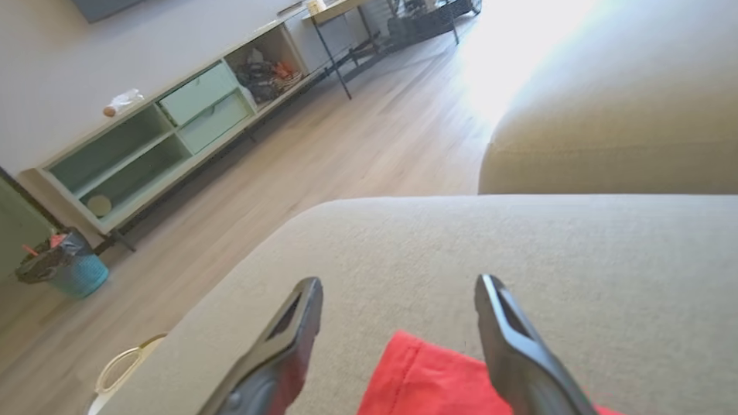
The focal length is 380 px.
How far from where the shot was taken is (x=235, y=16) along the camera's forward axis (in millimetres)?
2558

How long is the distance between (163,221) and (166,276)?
0.619 metres

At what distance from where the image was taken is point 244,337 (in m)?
0.375

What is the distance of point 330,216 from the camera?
519 millimetres

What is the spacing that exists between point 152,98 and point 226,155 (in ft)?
2.140

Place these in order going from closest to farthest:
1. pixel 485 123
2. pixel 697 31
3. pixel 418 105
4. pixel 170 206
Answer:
pixel 697 31 → pixel 485 123 → pixel 418 105 → pixel 170 206

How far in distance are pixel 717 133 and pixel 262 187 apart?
1.738 metres

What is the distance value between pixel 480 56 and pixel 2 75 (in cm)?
225.1

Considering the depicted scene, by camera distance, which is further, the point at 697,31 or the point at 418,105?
the point at 418,105

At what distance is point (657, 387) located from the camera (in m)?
0.181

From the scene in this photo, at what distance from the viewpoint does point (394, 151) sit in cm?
151.8

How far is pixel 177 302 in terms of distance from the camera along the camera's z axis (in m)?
1.398

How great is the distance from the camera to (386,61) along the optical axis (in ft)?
8.801

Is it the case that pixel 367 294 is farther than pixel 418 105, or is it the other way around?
pixel 418 105

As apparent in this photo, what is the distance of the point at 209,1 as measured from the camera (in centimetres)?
243.5

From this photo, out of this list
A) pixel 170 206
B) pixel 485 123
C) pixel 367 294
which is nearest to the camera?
pixel 367 294

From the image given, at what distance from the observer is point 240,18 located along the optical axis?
2.573 meters

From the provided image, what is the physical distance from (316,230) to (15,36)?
2.224 metres

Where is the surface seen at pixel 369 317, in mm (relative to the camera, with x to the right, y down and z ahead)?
(1, 91, 317)

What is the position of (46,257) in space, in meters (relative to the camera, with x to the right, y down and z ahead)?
(-1.293, 0.201, 1.567)

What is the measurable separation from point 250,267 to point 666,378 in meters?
0.436

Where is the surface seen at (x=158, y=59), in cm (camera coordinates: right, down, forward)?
(-119.1, -84.0, 225.0)

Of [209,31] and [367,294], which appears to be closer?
[367,294]
